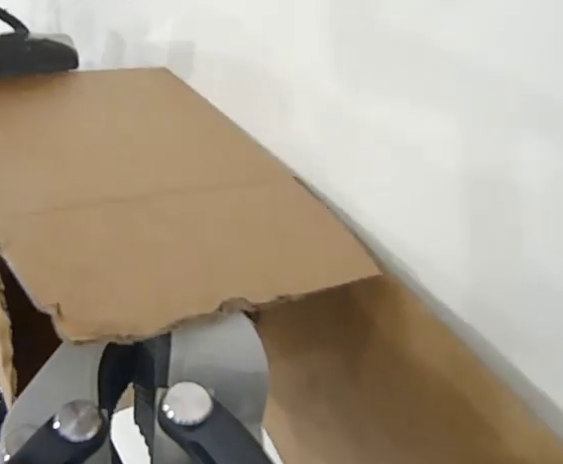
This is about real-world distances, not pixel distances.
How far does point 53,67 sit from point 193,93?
0.149 ft

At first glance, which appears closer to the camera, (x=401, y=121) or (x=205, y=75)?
(x=401, y=121)

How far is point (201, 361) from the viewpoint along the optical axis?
0.292 feet

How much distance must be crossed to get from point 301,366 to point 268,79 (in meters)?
0.08

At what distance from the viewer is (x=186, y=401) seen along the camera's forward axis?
0.256 ft

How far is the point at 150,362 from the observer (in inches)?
3.89

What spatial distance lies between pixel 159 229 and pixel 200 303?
21 millimetres

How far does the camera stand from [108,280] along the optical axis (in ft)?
0.29

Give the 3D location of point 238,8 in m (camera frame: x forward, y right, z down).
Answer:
(0.140, -0.012, -0.063)

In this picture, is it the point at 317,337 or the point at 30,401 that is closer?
the point at 30,401

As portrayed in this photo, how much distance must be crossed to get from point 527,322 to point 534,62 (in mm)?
42

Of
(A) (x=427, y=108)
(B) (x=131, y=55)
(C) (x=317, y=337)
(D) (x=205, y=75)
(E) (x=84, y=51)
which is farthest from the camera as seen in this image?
(E) (x=84, y=51)

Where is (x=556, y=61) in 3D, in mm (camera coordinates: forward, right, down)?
(82, 40, -25)

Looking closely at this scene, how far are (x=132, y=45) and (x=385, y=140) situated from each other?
0.13m

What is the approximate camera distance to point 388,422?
4.48 inches

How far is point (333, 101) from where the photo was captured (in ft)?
0.39

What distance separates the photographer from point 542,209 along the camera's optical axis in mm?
86

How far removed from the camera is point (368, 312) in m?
0.12

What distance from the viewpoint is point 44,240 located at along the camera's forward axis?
9.0 cm

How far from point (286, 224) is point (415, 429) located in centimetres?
5.3

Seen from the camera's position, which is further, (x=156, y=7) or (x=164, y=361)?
(x=156, y=7)

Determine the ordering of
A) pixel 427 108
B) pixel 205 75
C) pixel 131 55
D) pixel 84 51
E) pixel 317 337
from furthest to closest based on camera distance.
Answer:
pixel 84 51, pixel 131 55, pixel 205 75, pixel 317 337, pixel 427 108

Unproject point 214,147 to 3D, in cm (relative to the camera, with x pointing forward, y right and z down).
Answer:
(13.2, -1.9, -2.3)
